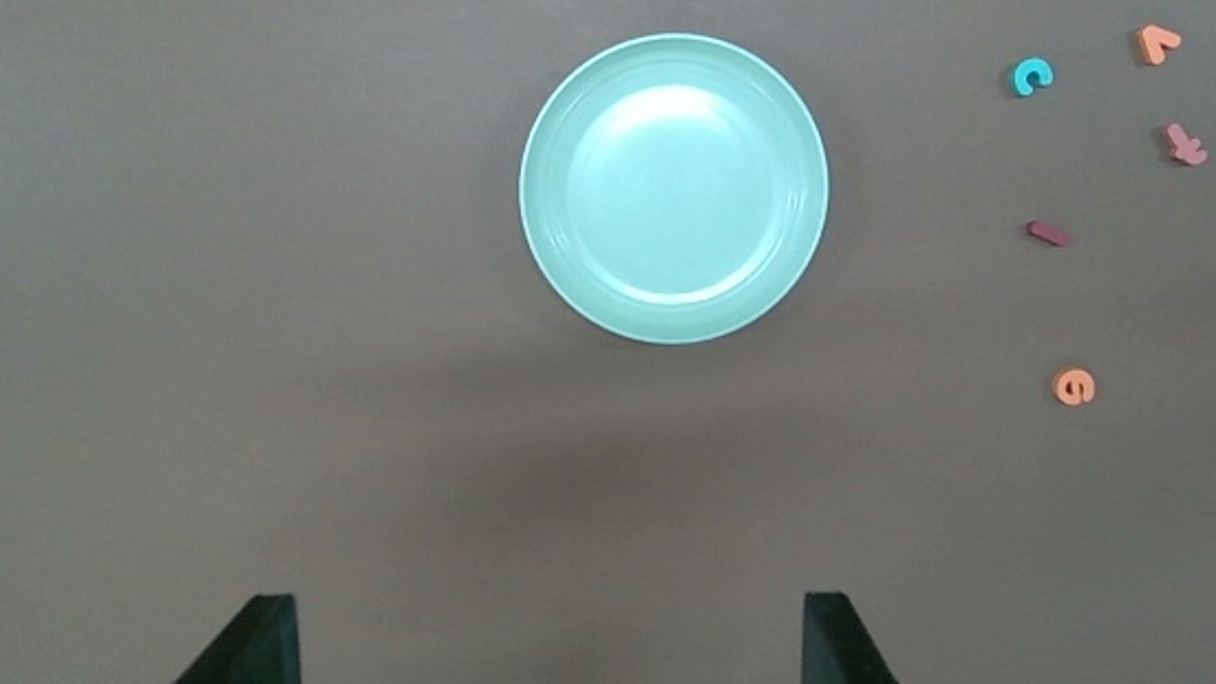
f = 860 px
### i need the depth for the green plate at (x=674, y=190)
22.3 in

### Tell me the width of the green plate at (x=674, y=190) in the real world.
7.8 in

